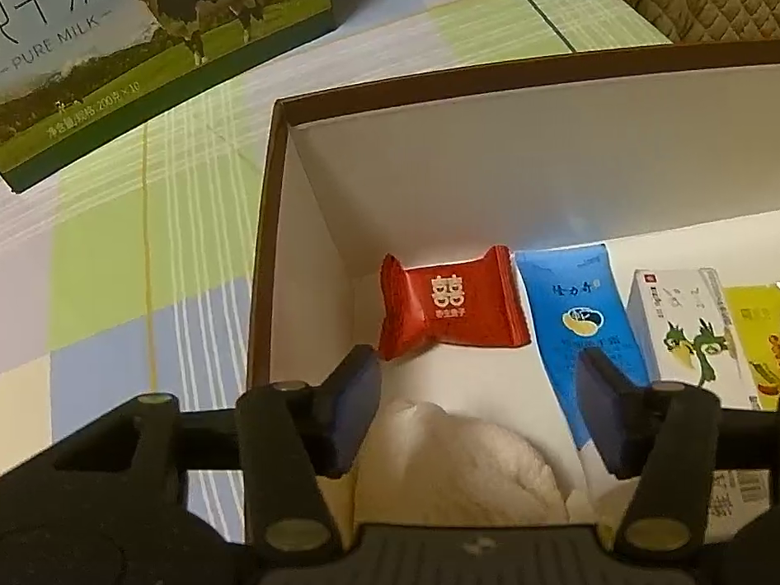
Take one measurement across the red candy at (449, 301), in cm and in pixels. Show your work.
Real span ≈ 5.9 cm
Opposite edges: (385, 308), (517, 295)
Span in the image = √((517 − 385)² + (308 − 295)²) = 133 px
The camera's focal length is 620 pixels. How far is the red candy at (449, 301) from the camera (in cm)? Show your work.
Distance = focal length × real span / span in the image = 620 × 5.9 / 133 = 27.5 cm
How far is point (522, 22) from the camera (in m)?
0.429
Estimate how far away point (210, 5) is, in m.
0.359
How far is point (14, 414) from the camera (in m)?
0.250
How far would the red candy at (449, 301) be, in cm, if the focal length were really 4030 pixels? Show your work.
Distance = focal length × real span / span in the image = 4030 × 5.9 / 133 = 178.8 cm
